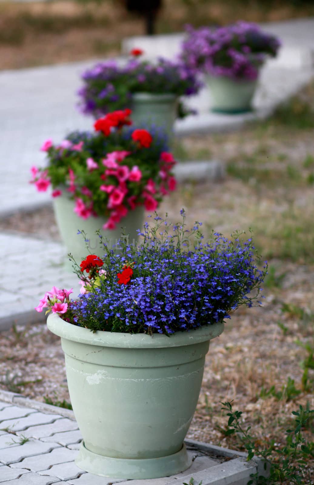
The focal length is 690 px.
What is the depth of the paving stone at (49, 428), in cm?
321.1
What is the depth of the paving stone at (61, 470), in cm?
277.9
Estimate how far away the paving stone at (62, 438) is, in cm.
311.3
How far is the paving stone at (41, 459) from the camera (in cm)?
288.7
